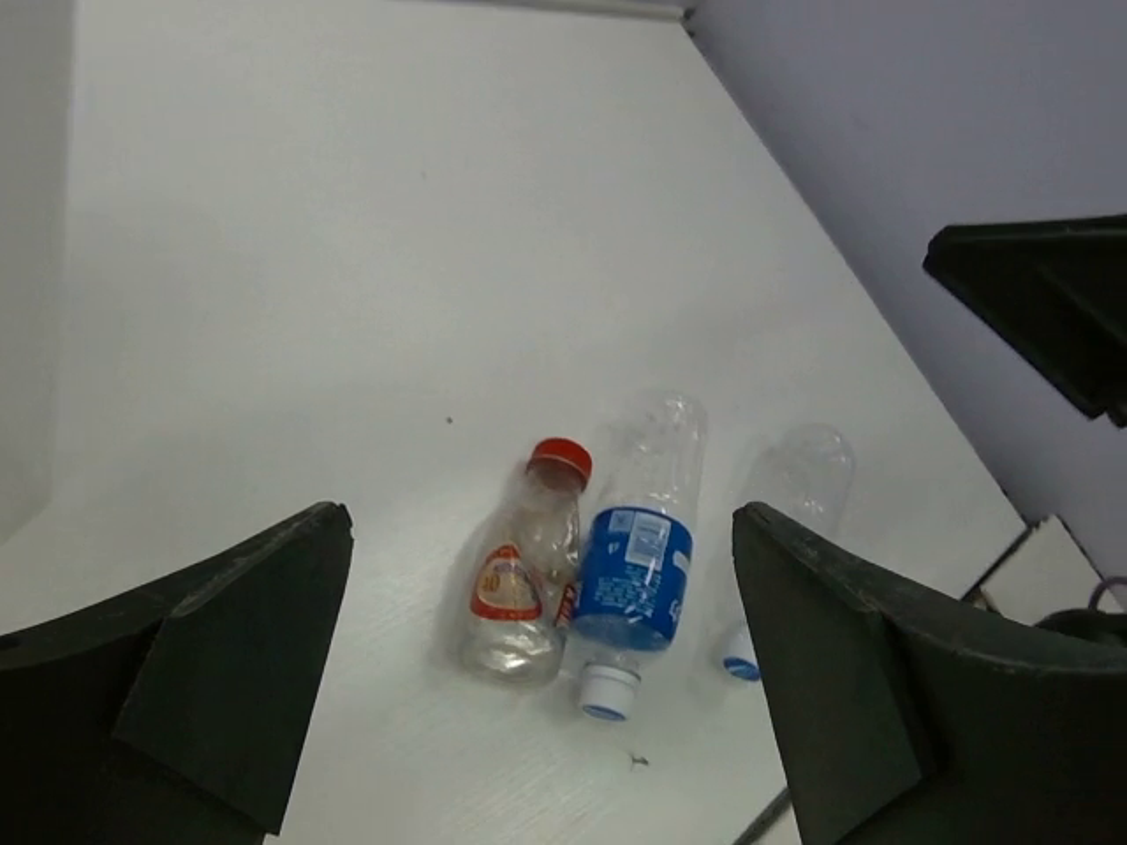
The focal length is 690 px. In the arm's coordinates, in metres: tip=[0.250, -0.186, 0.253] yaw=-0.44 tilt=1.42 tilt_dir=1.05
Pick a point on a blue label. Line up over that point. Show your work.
Blue label: pixel (640, 550)
Where the gripper would land: (334, 681)
Offset right in the picture ≈ 0.149 m
Offset up in the picture ≈ 0.075 m
Picture right, in the arm's axes = (cos(yaw), sin(yaw)) = (cos(-0.44), sin(-0.44)) = (0.905, -0.426)
Picture up, in the arm's axes = (-sin(yaw), cos(yaw)) = (0.426, 0.905)
Move = offset right * picture right + offset up * picture up = 0.149 * (0.905, -0.426) + 0.075 * (0.426, 0.905) = (0.167, 0.004) m
Goal = tip + move = (0.250, -0.186) + (0.167, 0.004) = (0.417, -0.182) m
Length of the move = sqrt(0.167^2 + 0.004^2) = 0.167 m
Lined up before moving (within 0.02 m)? 0.167 >= 0.02, so no
